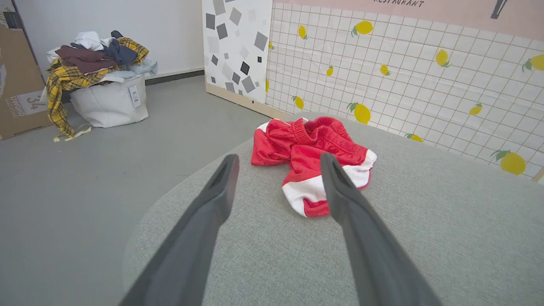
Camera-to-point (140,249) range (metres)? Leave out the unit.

0.244

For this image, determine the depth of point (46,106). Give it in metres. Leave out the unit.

1.037

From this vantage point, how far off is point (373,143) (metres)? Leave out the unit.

0.426

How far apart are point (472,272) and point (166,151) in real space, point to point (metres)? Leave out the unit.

1.068

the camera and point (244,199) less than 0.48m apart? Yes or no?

Yes

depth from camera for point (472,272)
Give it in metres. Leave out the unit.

0.207

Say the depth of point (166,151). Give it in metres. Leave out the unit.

0.992

